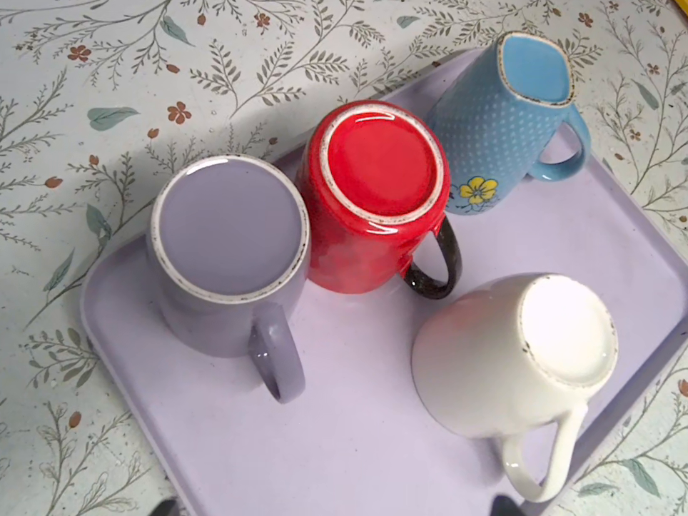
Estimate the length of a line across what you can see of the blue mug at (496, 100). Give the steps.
Actual size ≈ 8.3 cm
Opposite edges: (482, 50), (520, 180)
Size in the image = √((520 − 482)² + (180 − 50)²) = 135 px
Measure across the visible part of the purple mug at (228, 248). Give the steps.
Actual size ≈ 10.5 cm
Opposite edges: (224, 357), (232, 155)
Size in the image = √((232 − 224)² + (357 − 155)²) = 202 px
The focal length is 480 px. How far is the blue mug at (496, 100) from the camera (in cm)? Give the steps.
Distance from the camera = focal length × actual size ÷ size in the image = 480 × 8.3 ÷ 135 = 29.5 cm
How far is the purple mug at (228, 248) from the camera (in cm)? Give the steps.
Distance from the camera = focal length × actual size ÷ size in the image = 480 × 10.5 ÷ 202 = 25.0 cm
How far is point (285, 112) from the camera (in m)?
0.364
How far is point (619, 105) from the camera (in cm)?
44.0
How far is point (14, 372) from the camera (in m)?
0.266
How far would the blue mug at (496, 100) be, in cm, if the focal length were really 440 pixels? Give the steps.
Distance from the camera = focal length × actual size ÷ size in the image = 440 × 8.3 ÷ 135 = 27.1 cm
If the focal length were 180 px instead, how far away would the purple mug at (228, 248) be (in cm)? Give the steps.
Distance from the camera = focal length × actual size ÷ size in the image = 180 × 10.5 ÷ 202 = 9.4 cm
